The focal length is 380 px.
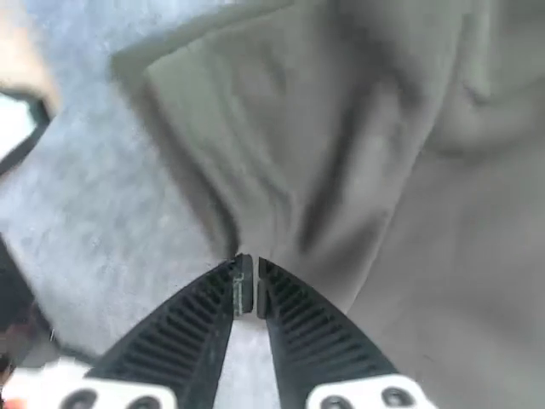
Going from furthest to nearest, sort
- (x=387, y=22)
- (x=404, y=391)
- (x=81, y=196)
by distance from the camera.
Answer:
(x=81, y=196) → (x=387, y=22) → (x=404, y=391)

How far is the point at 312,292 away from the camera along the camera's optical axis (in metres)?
0.114

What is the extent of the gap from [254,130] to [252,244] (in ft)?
0.181

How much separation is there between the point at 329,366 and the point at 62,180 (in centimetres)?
13.8

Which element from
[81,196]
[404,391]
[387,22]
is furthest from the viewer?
[81,196]

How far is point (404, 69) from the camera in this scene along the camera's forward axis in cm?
12.7

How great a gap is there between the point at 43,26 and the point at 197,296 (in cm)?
10.3

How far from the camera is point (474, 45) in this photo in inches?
4.79

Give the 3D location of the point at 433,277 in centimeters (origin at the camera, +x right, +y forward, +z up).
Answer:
(6.8, 17.1, -3.2)

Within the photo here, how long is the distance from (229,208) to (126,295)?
0.082 metres

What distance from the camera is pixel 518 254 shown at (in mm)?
164

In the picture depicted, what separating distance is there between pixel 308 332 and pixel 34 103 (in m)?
0.131

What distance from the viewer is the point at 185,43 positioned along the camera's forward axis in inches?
5.05

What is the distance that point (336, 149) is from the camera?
145mm

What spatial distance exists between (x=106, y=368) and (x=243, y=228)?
0.095 m

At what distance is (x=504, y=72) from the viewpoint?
0.411 ft

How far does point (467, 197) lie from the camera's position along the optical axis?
0.153 meters

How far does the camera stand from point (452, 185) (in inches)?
5.94

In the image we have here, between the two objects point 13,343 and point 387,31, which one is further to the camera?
point 13,343

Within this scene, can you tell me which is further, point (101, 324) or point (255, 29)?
point (101, 324)

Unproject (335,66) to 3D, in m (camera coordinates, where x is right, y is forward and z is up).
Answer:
(0.019, 0.129, 0.046)

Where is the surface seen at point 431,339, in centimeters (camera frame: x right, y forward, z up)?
(7.3, 18.7, -6.5)

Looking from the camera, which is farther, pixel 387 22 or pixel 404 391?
pixel 387 22
